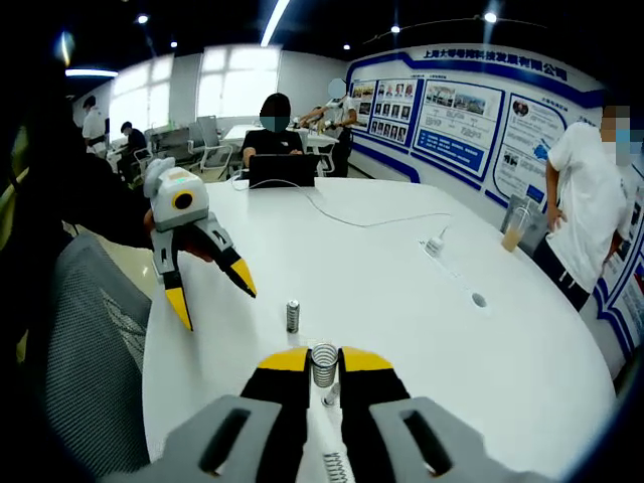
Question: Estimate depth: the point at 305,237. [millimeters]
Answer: 454 millimeters

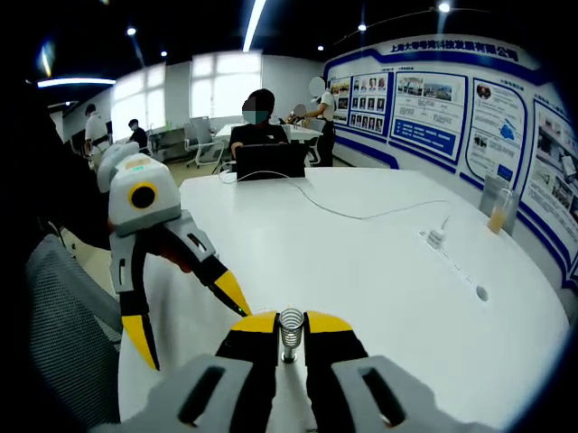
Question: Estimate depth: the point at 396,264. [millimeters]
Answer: 293 millimeters

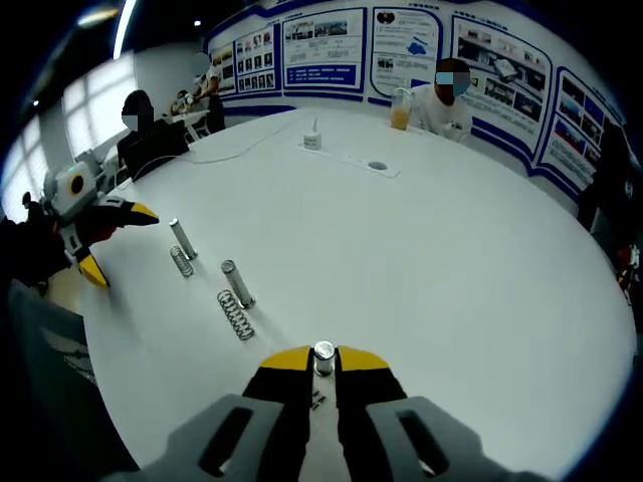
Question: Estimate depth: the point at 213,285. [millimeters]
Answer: 203 millimeters

